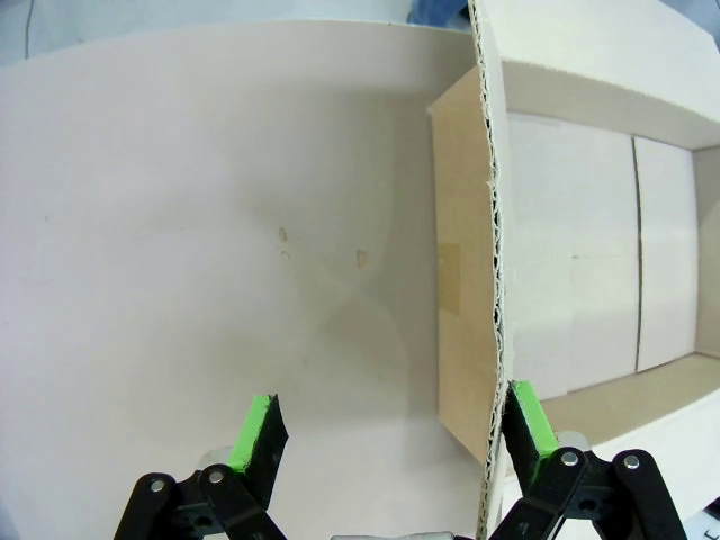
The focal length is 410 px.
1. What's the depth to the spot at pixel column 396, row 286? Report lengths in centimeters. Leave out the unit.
30.0
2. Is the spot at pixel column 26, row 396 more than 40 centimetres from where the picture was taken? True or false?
False
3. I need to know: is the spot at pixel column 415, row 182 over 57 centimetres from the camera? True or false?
False
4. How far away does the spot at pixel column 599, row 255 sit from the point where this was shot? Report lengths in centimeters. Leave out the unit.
33.4
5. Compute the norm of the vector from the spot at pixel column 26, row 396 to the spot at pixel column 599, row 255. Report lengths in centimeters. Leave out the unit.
51.7
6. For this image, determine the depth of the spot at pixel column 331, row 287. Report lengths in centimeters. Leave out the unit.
29.0
